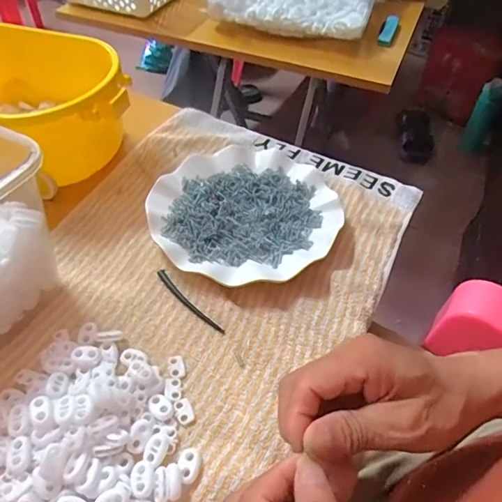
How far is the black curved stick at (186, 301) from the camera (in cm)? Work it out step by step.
Edges: (159, 270), (222, 334)
Physical size ≈ 7.9 cm
Size in the image = sqrt((222 - 159)^2 + (334 - 270)^2) = 90 px
Focal length ≈ 450 px
Depth = focal length * physical size / size in the image = 450 * 7.9 / 90 = 39.5 cm
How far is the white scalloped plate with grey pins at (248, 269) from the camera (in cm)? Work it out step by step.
Edges: (145, 213), (344, 213)
Physical size ≈ 19.9 cm
Size in the image = 344 - 145 = 199 px
Depth = focal length * physical size / size in the image = 450 * 19.9 / 199 = 45.0 cm
